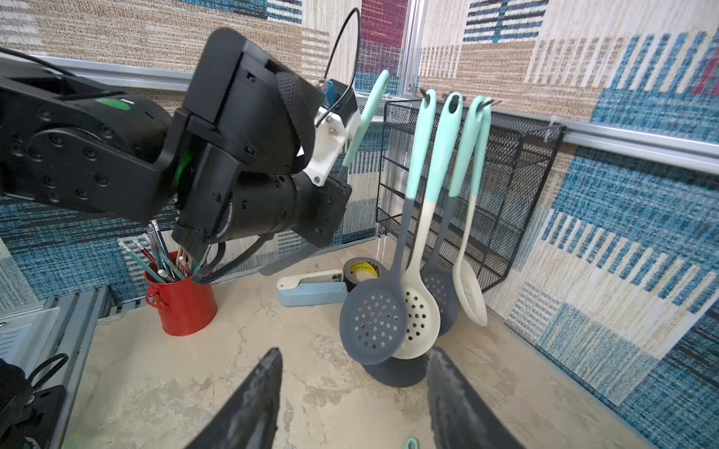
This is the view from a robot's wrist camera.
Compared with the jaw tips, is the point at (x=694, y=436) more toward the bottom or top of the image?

The point at (x=694, y=436) is closer to the bottom edge than the jaw tips.

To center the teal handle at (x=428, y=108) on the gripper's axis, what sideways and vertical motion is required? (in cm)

7.6cm to the right and 6.9cm up, then it's aligned.

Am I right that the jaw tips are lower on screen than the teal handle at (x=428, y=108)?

Yes.

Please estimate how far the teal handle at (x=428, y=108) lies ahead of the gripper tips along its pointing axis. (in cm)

23.4cm in the pointing direction.

